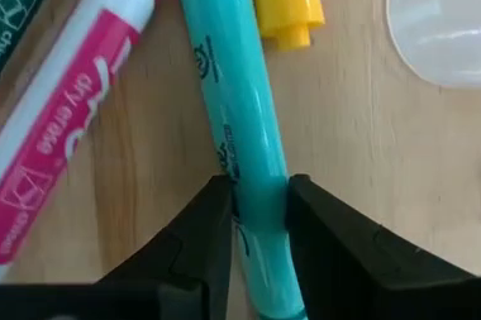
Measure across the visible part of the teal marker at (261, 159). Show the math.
Real size ~ 1.5 cm
Edges: (223, 167), (283, 155)
Size in pixels = sqrt((283 - 223)**2 + (167 - 155)**2) = 61 px
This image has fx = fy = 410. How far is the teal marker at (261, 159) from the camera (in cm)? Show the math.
Distance from the camera = focal length * real size / size in pixels = 410 * 1.5 / 61 = 10.1 cm
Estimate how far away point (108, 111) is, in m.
0.107
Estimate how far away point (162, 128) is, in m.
0.109
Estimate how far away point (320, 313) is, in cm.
8.1
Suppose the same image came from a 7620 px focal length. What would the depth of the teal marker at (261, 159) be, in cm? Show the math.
Distance from the camera = focal length * real size / size in pixels = 7620 * 1.5 / 61 = 187.4 cm
